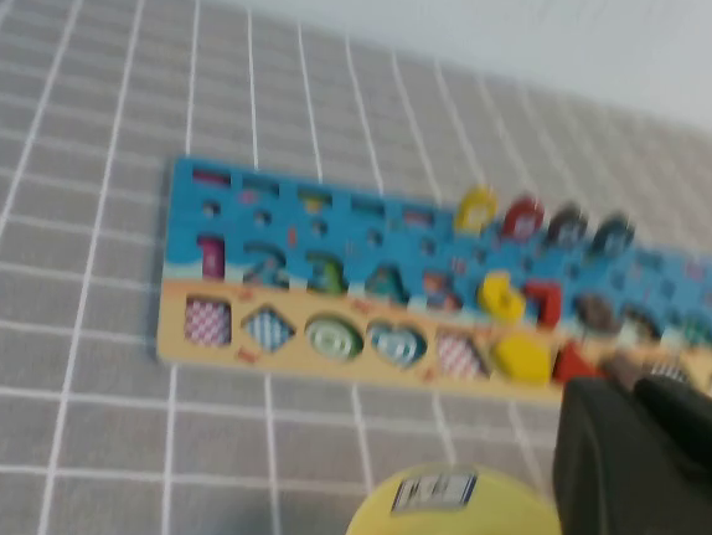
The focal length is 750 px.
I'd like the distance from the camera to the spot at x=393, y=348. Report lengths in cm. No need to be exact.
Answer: 44 centimeters
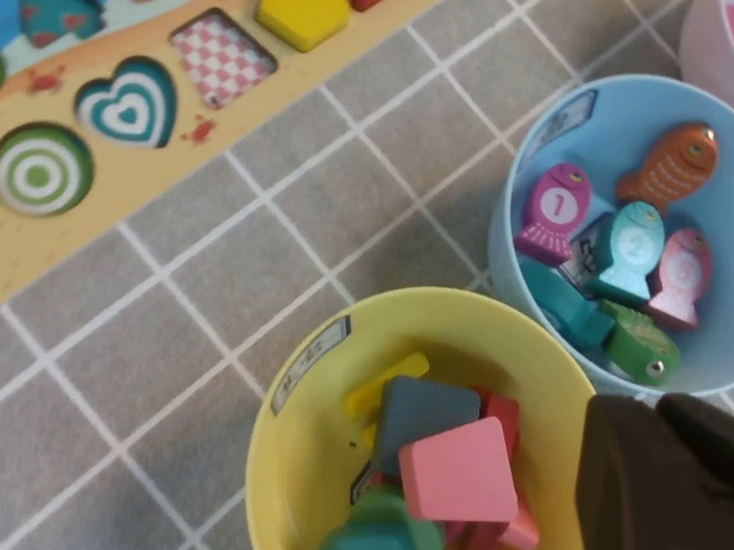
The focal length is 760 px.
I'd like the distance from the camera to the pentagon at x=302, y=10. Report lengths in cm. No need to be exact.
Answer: 31 centimeters
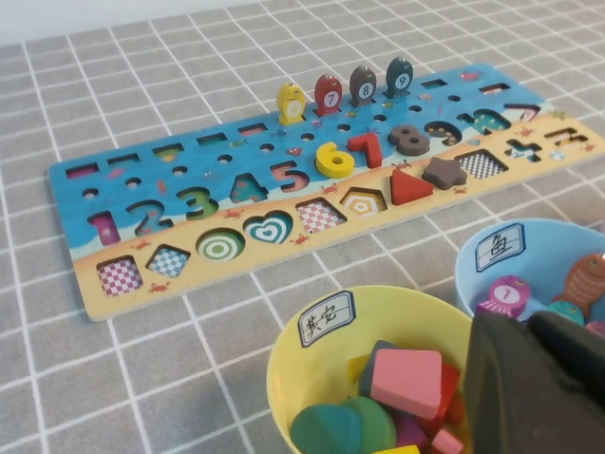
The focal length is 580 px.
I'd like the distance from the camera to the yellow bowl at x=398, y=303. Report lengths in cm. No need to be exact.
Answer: 33 centimeters
